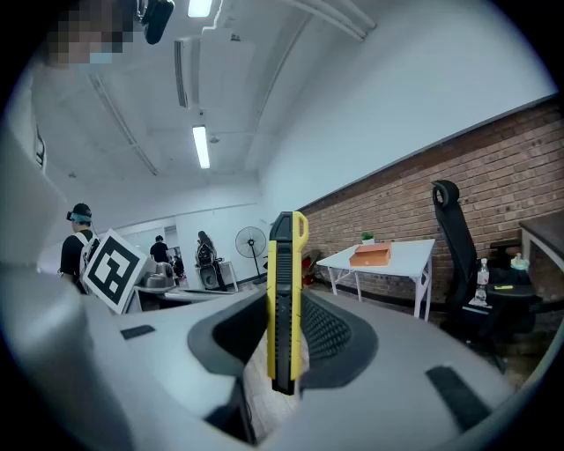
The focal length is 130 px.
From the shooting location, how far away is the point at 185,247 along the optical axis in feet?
9.63

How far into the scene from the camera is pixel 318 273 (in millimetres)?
2319

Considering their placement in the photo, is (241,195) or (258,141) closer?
(258,141)

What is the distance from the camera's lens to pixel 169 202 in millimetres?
2917

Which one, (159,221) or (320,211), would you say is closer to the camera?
(320,211)

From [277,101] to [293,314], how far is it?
2659 millimetres

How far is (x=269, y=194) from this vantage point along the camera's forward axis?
3398 millimetres

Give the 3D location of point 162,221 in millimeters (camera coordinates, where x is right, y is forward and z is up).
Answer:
(-3273, 2899, 76)

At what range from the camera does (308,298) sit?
3.70 inches

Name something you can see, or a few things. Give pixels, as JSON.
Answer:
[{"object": "box", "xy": [369, 255]}]

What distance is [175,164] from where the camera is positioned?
2787mm

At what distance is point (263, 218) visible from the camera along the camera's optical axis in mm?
3883

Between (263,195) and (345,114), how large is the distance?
2.95 m

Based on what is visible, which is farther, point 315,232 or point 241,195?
point 241,195

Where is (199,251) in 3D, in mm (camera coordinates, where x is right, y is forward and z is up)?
(-1665, 2385, -544)

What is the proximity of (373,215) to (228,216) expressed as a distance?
332.2 cm

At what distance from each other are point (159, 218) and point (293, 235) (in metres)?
4.19

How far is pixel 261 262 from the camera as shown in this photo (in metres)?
3.51
